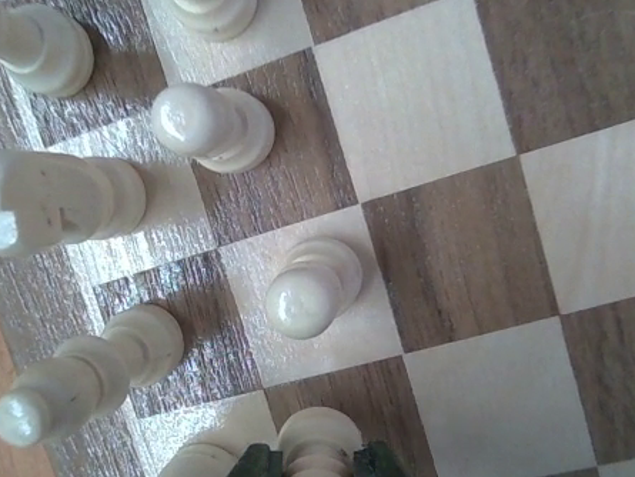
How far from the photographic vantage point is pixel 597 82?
9.9 cm

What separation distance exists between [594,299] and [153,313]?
3.34 inches

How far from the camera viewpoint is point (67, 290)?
0.392ft

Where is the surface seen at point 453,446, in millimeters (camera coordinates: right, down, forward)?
(27, 41, 109)

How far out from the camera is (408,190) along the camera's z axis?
106 millimetres

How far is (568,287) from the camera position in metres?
0.10

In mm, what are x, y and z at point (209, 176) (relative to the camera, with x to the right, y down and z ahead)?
(-22, -12, 112)

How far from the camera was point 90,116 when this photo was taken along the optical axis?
0.12 metres

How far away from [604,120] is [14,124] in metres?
0.12

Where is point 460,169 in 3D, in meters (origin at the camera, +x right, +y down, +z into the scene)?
(0.026, -0.013, 0.104)

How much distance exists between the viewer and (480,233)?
0.343 feet

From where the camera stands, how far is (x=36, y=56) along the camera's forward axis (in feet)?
0.33

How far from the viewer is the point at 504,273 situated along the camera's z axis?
10.4 cm

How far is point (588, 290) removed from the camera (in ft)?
0.34

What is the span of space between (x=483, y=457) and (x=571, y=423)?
0.71 inches

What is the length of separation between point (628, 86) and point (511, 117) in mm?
20

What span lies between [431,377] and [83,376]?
0.208 ft

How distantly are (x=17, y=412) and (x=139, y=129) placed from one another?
60mm
